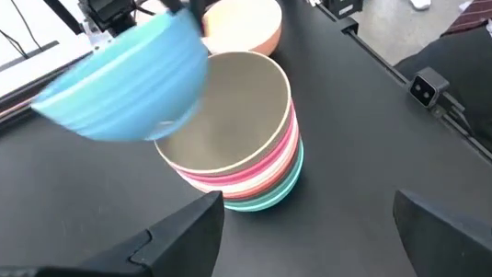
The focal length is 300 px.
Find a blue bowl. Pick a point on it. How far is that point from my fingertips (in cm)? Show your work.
Where the fingertips would meet: pixel (311, 206), depth ≈ 11.0 cm
Blue bowl: pixel (125, 77), depth ≈ 19.7 cm
Ahead = object depth − fingertip depth = 19.7 − 11.0 = 8.7 cm
Right of the fingertips ≈ -11.6 cm
Down from the fingertips ≈ -7.0 cm
Distance = √(ahead² + right² + down²) = √(8.7² + (-11.6)² + (-7.0)²) = 16.1 cm
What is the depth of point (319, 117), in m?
0.492
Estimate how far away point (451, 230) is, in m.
0.075
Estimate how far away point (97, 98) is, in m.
0.196
